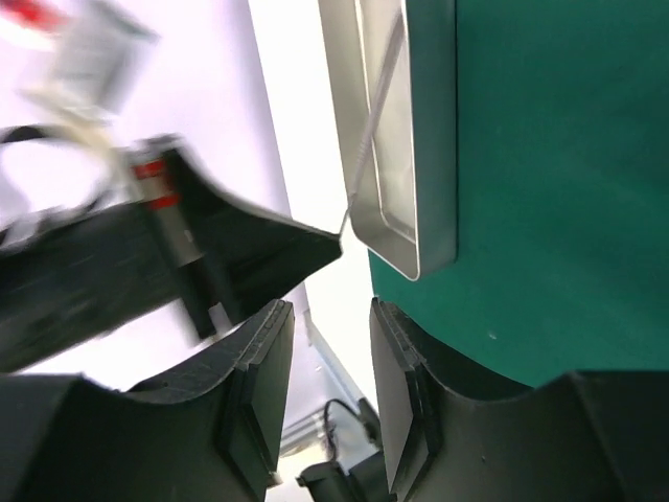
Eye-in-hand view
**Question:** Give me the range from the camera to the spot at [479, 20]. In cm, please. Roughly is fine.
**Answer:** roughly 18 centimeters

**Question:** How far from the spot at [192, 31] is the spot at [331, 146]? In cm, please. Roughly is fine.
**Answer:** roughly 23 centimeters

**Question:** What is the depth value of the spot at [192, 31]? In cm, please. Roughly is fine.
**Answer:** roughly 45 centimeters

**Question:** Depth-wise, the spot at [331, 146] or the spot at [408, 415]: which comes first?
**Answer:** the spot at [408, 415]

